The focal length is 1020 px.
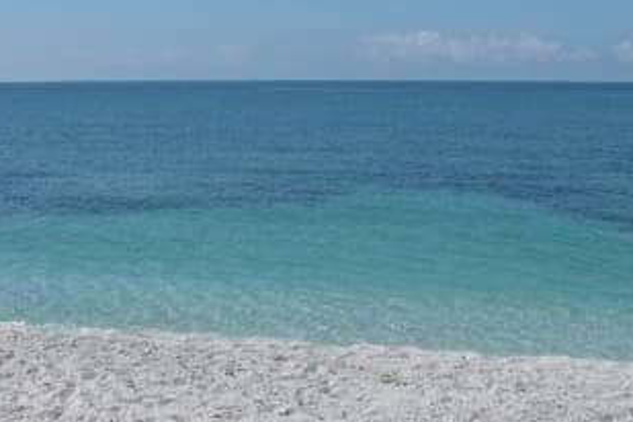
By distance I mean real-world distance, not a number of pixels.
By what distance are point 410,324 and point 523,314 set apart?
2309 mm

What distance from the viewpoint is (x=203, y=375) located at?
12806mm

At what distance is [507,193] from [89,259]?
17638 millimetres

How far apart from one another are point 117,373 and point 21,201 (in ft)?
74.0

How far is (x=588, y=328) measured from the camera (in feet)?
58.7

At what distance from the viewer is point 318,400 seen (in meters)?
11.9

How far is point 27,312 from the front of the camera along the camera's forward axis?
18.7 meters

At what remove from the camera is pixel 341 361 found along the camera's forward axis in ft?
45.5

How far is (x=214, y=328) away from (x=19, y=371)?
18.6ft

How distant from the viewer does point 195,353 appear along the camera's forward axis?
1405cm

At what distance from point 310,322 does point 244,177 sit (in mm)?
24779

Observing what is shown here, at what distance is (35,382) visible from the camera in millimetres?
12011

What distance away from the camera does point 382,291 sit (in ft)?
67.1

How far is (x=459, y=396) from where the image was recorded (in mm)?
12263

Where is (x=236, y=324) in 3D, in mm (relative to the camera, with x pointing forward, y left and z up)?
(17983, 1425, -2025)

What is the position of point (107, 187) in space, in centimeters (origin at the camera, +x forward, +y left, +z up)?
(3854, 797, 88)

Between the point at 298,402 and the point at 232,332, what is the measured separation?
5779mm

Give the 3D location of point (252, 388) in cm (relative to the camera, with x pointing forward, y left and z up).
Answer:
(1234, 78, -217)
